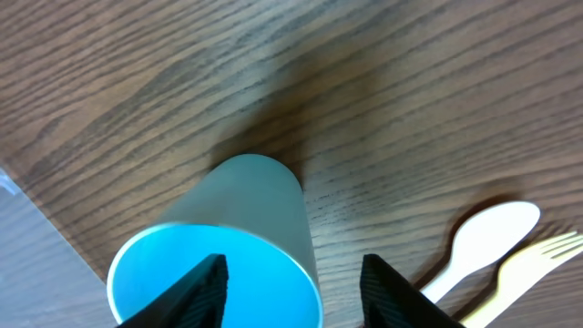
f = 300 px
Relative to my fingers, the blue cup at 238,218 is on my left.
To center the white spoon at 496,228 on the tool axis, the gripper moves 118 millimetres to the right and 32 millimetres down.
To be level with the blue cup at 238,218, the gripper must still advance 8 millimetres.
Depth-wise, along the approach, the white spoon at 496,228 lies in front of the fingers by 65 millimetres.
